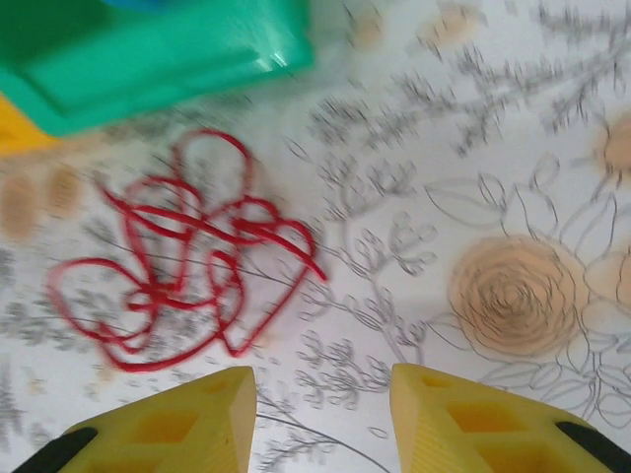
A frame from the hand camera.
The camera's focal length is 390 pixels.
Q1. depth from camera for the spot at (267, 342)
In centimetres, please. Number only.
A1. 15.7

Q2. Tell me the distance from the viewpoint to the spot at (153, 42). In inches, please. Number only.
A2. 4.7

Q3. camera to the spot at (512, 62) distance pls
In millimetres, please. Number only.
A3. 120

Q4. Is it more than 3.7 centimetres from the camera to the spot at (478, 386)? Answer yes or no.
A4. yes

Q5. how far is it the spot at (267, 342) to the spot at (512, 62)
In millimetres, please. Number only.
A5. 133

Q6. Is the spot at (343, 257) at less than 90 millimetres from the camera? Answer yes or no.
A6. no

